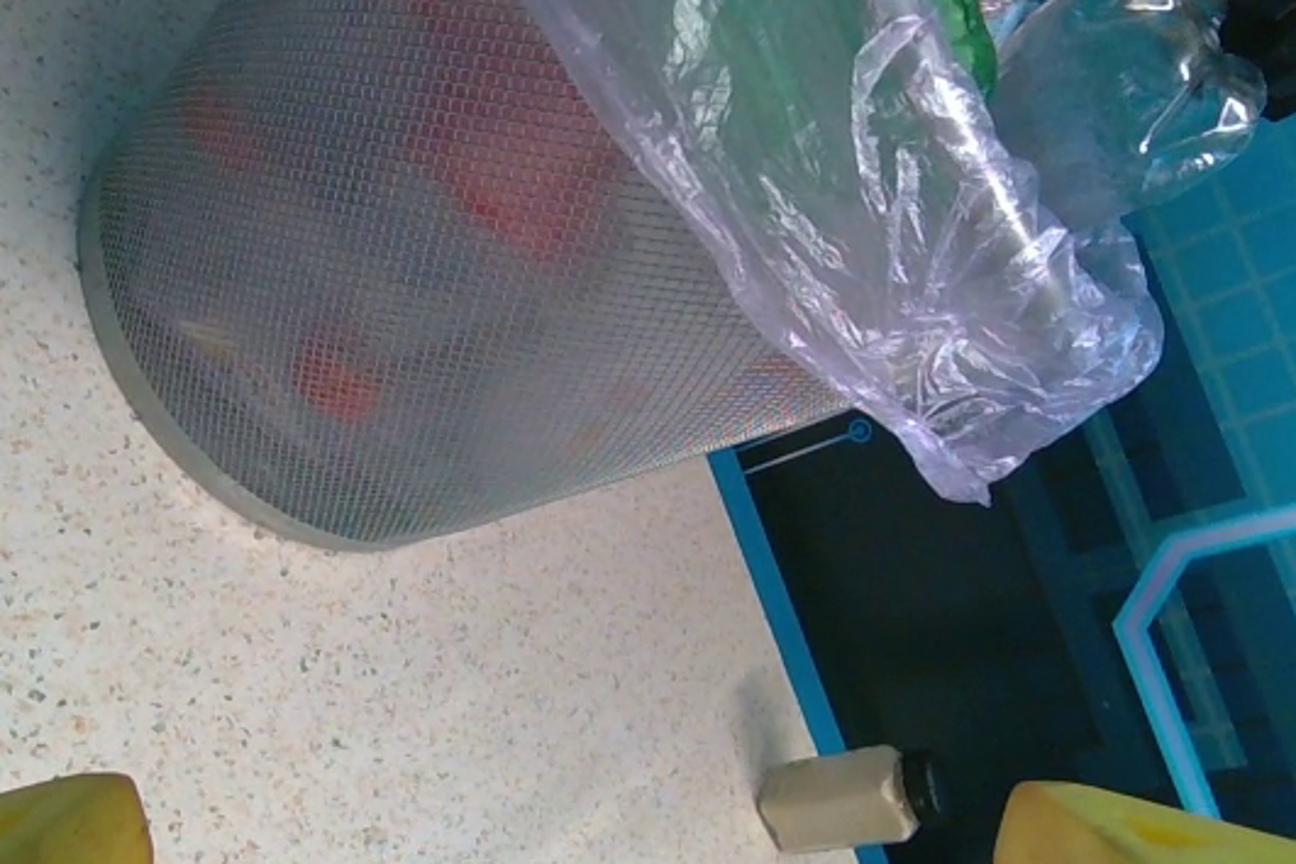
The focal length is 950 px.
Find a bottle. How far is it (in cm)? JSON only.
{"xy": [874, 794], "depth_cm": 54.2}
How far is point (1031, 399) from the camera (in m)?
0.23
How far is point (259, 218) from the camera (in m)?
0.28
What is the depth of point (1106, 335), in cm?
21.8
